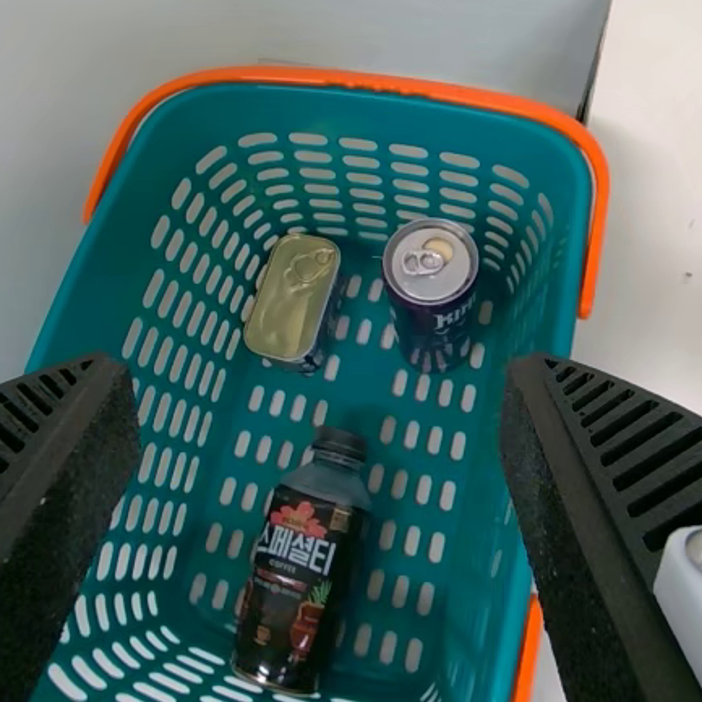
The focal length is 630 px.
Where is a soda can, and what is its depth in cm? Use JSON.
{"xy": [432, 253], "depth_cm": 36.7}
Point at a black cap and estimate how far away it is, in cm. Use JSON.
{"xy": [341, 443], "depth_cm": 43.7}
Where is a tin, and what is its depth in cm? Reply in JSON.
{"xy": [291, 321], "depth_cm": 47.7}
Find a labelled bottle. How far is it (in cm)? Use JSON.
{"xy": [305, 553], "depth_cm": 40.1}
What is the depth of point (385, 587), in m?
0.45
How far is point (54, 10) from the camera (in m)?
0.40
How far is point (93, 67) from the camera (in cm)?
44.4
